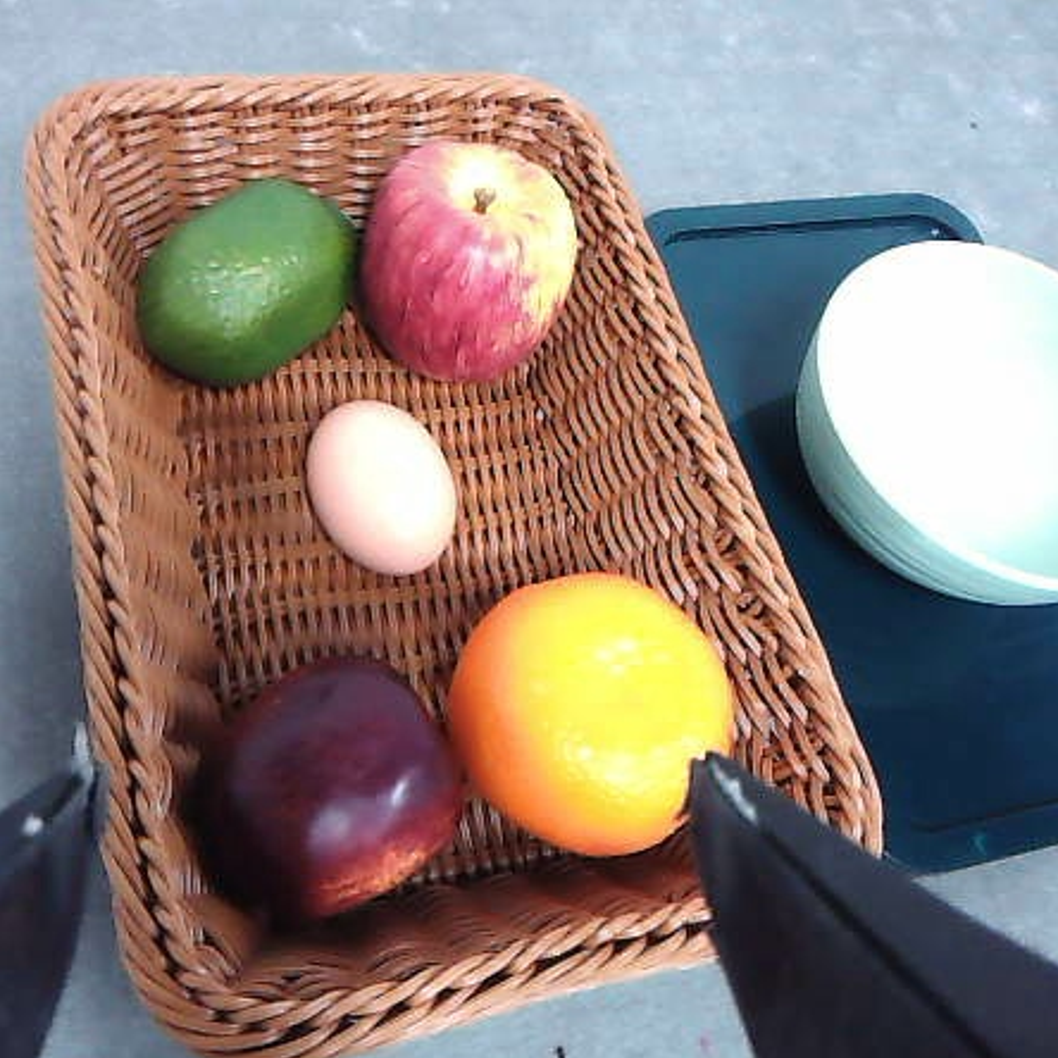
Query: Would the dark red fruit at (332,785) survive a crop that discards the right half of the image?
Result: yes
Query: Should someone behind the camera, looking the same way, grab the dark red fruit at (332,785) with their right or left hand if they want to reach across their body?
Result: right
Query: Supposing the image were spun a quarter turn twice, would the apple lie to the left or right of the green fruit at (246,282)?
Result: left
Query: If one sentence says the green fruit at (246,282) is not left of centre and another says the green fruit at (246,282) is not right of centre, which sentence is wrong, the first or the second?
Result: the first
